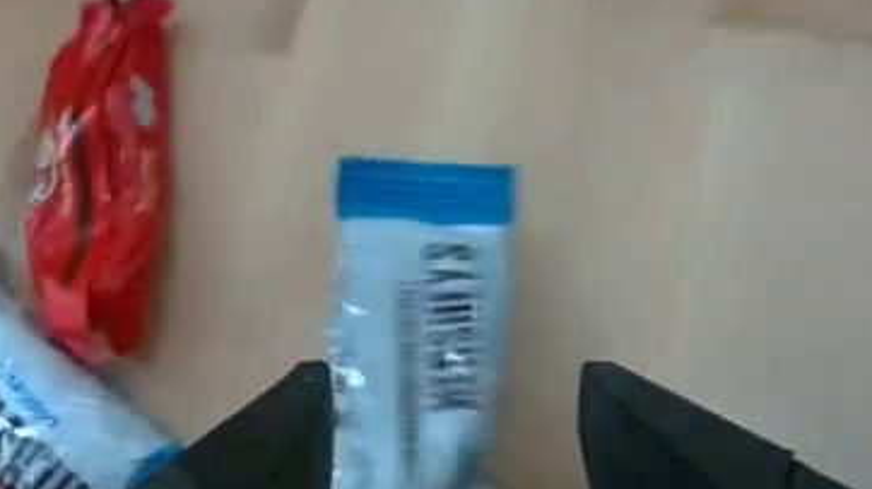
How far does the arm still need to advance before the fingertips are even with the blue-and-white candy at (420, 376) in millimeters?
19mm
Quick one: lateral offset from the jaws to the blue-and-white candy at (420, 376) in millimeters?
left 5mm
